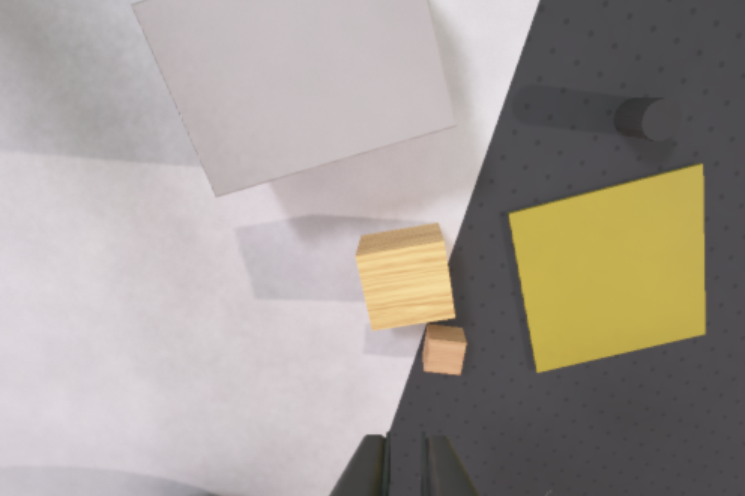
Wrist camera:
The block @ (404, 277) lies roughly 0.12 metres from the fingertips.
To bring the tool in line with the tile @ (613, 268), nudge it right.
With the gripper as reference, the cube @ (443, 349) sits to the right.
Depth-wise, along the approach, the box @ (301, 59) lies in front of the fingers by 0.08 metres.
